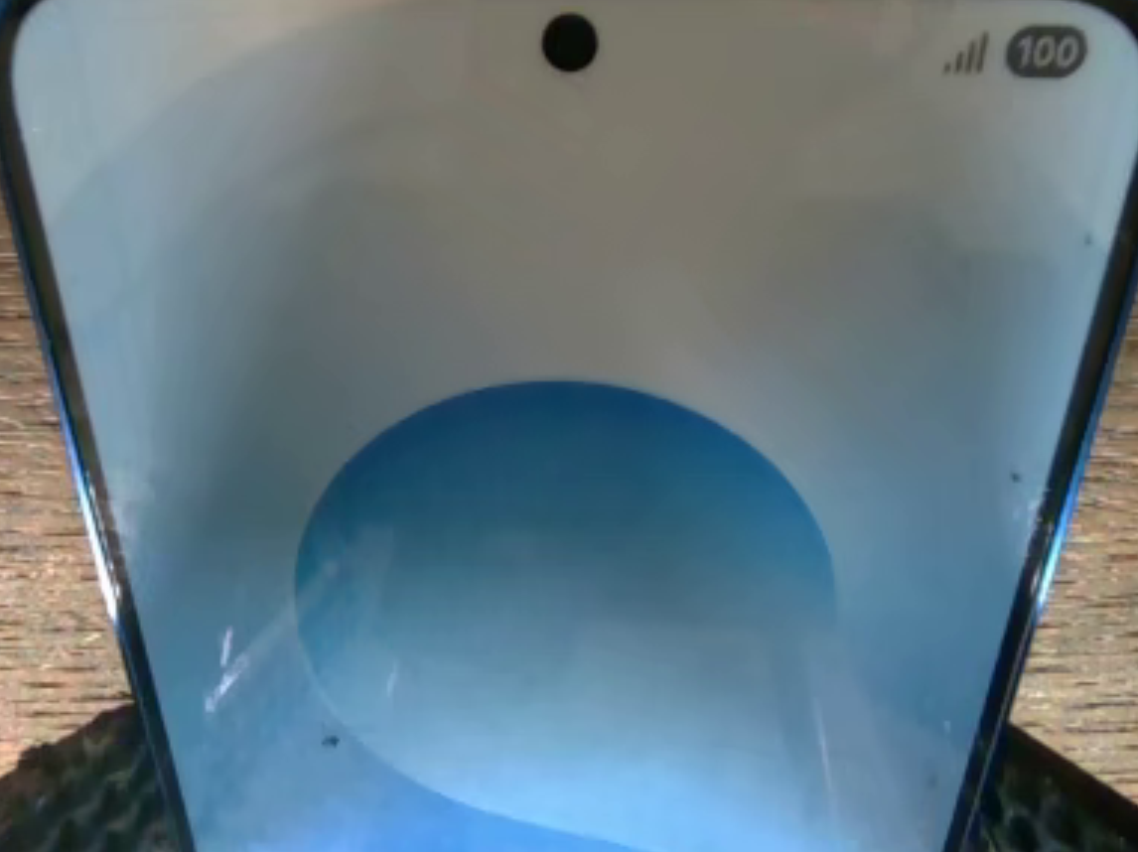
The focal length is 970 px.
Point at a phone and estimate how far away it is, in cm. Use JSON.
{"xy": [579, 263], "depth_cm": 6.3}
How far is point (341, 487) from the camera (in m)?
0.073
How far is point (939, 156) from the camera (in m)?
0.059
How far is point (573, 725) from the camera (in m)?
0.082
